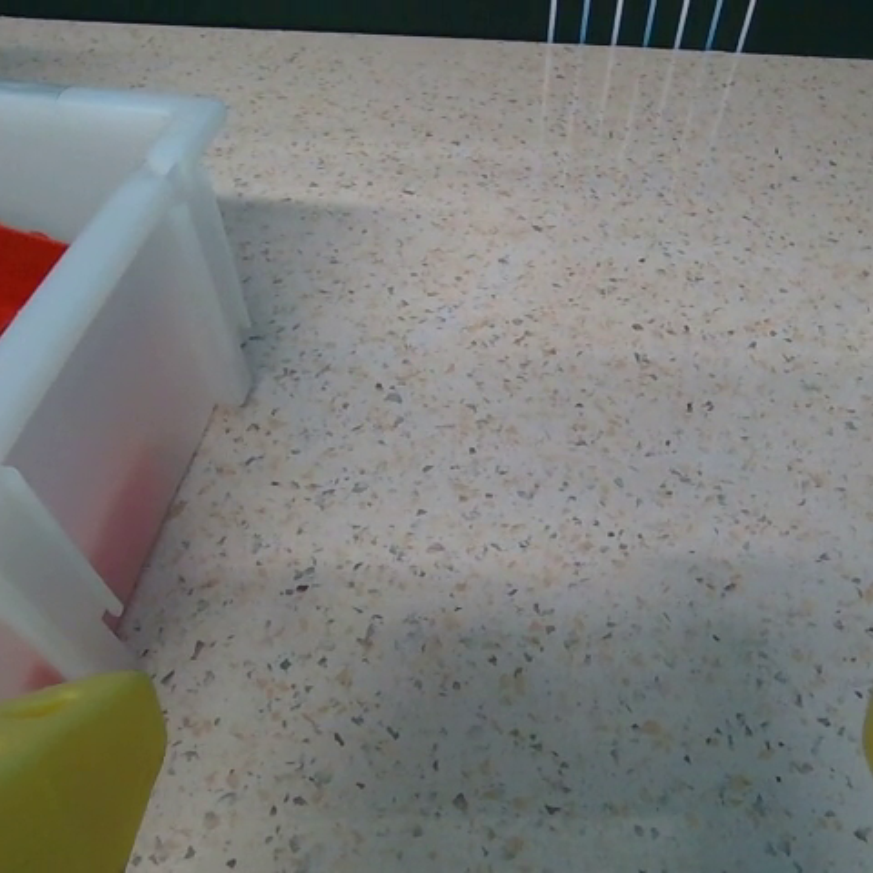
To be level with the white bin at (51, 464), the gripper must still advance 4.8 centimetres.
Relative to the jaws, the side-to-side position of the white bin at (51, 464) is 8.5 centimetres left.
